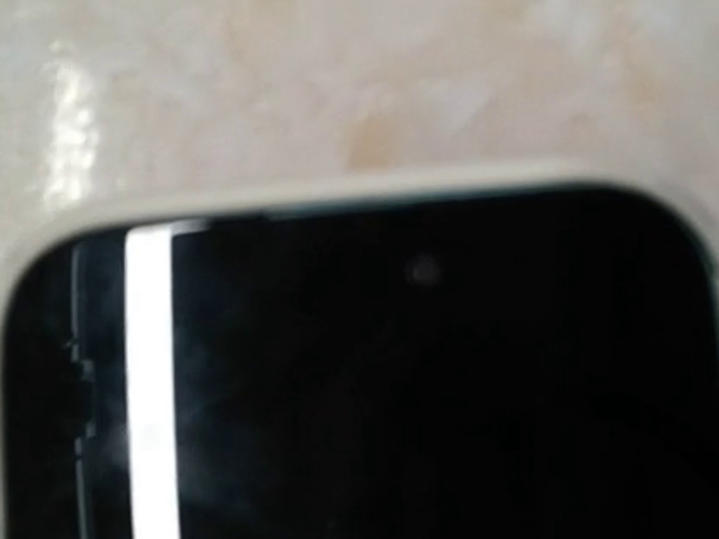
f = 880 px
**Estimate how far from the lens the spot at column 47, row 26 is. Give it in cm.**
18.0 cm, roughly.

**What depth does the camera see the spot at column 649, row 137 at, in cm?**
Roughly 17.4 cm.

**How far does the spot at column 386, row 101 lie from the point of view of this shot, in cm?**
I'd estimate 17.5 cm.

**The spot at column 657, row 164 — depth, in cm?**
Maybe 17.2 cm.

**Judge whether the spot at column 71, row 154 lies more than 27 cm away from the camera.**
No

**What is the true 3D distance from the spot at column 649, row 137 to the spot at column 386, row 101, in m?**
~0.054 m

